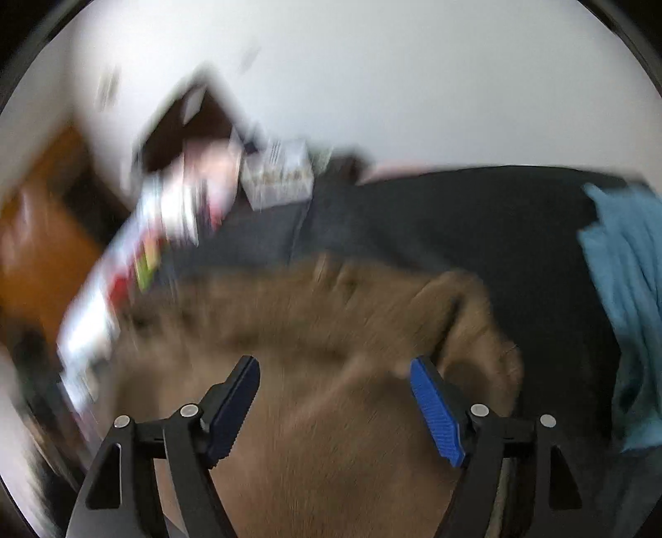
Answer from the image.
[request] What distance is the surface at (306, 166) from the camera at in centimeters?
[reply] 67.7
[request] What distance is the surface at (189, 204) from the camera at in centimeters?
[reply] 117.5
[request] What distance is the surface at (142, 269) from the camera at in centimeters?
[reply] 47.8
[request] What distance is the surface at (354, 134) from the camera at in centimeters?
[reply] 77.1
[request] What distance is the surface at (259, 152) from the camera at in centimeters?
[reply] 76.2
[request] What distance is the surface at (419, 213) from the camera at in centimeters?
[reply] 24.6
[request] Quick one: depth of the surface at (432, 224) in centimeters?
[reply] 23.2
